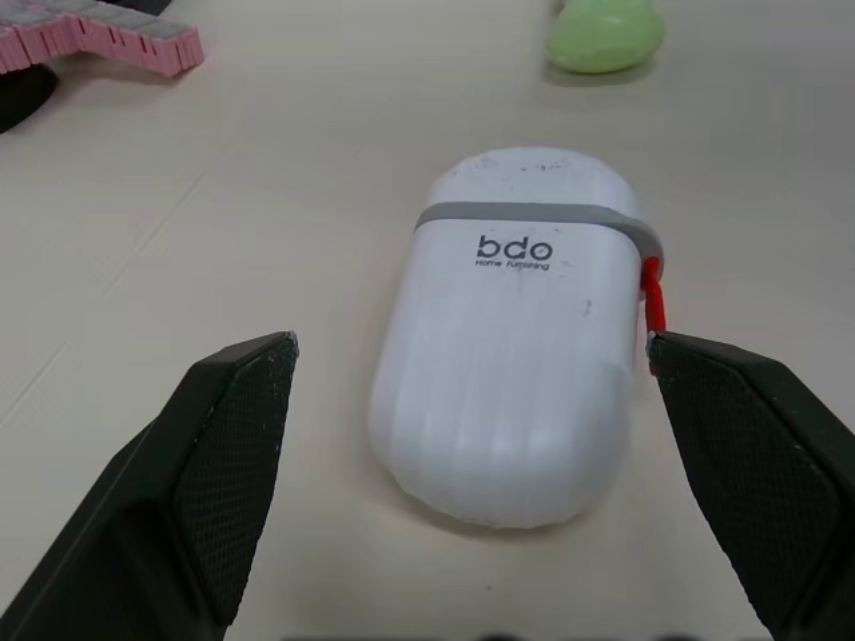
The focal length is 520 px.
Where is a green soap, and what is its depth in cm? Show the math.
Location: (601, 36)
Edges: (549, 36), (663, 36)
Size in pixels = 663 - 549 = 114 px
Real size ≈ 5.2 cm
Depth = focal length * real size / size in pixels = 520 * 5.2 / 114 = 23.7 cm
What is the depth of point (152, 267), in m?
0.22
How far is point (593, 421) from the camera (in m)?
0.11
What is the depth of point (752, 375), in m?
0.07
